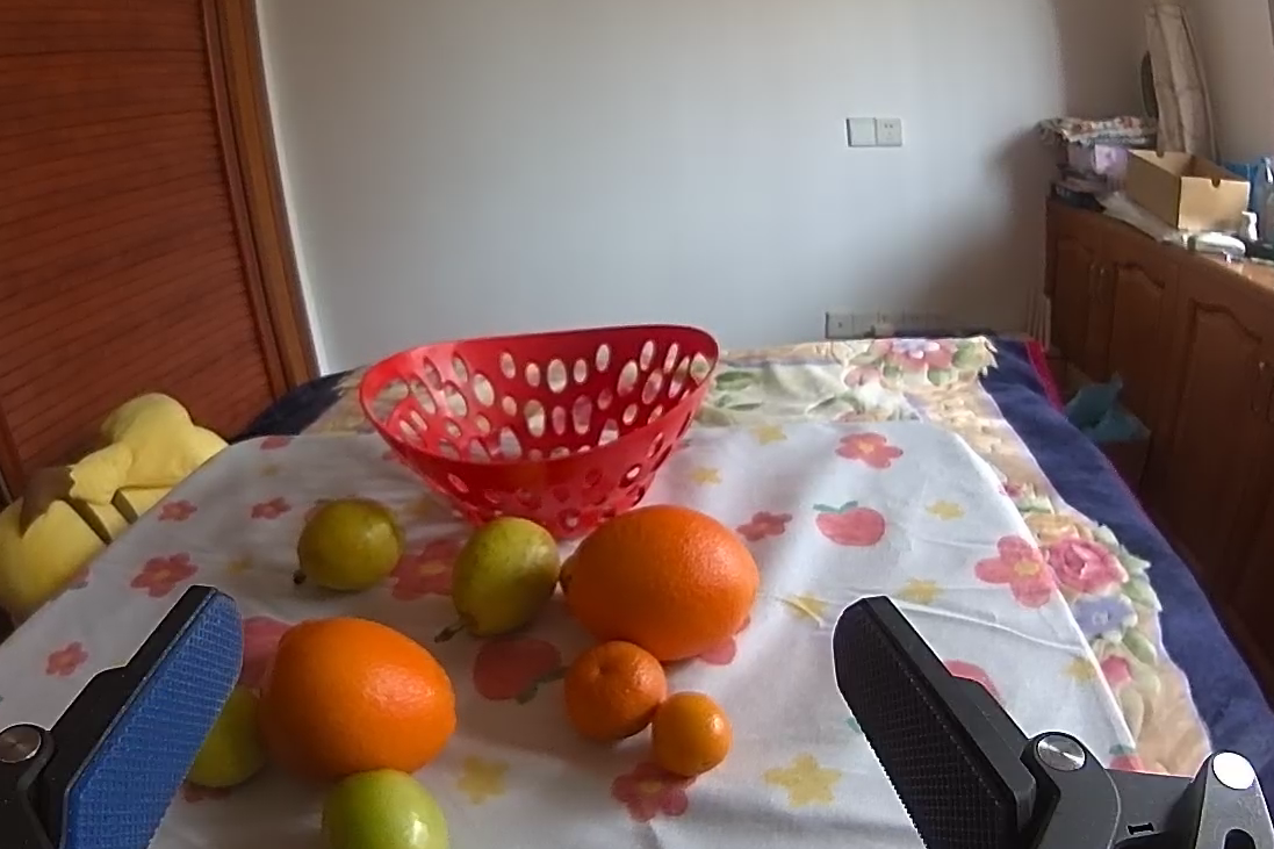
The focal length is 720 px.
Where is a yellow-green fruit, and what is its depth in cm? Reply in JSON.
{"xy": [509, 559], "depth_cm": 36.8}
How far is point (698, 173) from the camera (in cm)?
204.9
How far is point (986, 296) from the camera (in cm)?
194.0
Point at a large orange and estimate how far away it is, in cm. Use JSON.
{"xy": [354, 695], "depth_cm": 25.9}
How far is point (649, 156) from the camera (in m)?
2.064
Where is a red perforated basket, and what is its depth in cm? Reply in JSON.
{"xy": [554, 427], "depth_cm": 58.1}
